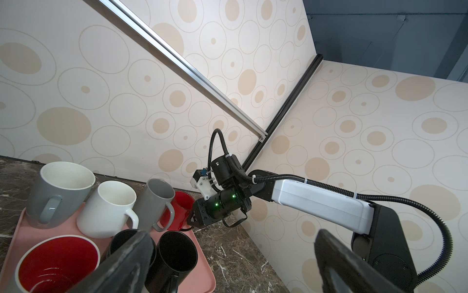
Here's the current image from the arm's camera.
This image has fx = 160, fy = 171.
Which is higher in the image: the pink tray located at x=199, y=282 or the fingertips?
the fingertips
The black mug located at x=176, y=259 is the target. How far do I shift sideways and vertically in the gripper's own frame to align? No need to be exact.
124 mm to the left; 294 mm down
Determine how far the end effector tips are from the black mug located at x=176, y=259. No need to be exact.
359 mm
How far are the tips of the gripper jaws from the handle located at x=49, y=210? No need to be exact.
344 mm
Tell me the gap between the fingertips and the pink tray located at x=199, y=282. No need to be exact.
434 mm
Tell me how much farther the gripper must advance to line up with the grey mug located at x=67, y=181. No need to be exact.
216 mm
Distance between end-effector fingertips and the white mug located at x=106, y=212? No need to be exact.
368 mm
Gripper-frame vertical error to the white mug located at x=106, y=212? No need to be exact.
179 mm down
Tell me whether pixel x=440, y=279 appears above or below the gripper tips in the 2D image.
below
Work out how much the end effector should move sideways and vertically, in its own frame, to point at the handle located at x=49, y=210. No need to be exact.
294 mm to the left; 117 mm down
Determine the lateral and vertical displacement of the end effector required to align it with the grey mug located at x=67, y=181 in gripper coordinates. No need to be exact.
339 mm to the left; 125 mm down
